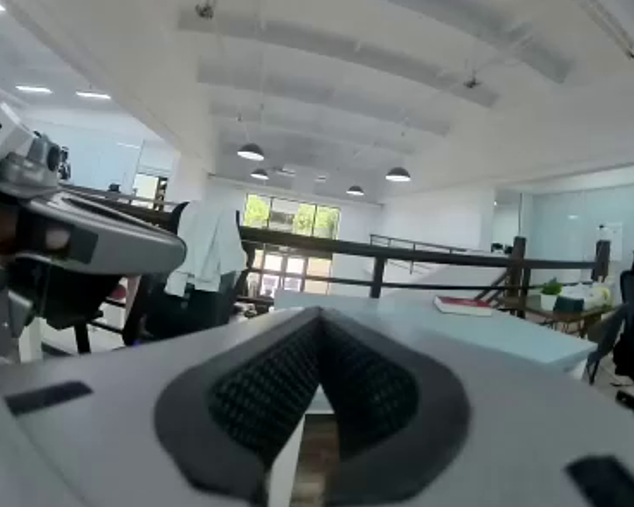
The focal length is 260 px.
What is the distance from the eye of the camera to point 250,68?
3696mm

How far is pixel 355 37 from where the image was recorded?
2.768 metres

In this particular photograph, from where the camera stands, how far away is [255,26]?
270.0 cm

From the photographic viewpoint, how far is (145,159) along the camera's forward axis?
4.569 meters

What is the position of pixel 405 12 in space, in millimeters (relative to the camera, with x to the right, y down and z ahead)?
(1080, -2818, 2132)

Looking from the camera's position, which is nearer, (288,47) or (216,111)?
(288,47)

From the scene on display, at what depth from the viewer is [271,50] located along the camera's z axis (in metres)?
3.218

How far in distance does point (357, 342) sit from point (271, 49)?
4460 millimetres

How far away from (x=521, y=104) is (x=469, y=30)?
214.2cm

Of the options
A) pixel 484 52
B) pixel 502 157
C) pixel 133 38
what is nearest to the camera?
pixel 133 38

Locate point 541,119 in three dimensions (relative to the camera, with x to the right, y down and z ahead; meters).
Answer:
(3.583, -1.875, 2.884)

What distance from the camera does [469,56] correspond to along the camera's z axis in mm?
2639

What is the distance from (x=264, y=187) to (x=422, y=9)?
17.635ft

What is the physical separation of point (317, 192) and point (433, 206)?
298.8cm

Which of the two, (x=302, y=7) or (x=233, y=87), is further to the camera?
(x=233, y=87)

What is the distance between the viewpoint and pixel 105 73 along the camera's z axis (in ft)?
6.843

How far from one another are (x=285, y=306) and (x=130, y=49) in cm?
360.1

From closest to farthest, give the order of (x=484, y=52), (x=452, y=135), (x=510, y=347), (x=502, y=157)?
(x=510, y=347), (x=484, y=52), (x=502, y=157), (x=452, y=135)

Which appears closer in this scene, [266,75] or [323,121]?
[266,75]

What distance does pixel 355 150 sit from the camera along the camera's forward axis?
247.58 inches

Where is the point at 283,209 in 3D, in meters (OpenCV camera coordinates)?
(-0.883, -1.117, 6.666)

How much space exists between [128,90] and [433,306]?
4.160 meters

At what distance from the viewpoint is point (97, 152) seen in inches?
159.89
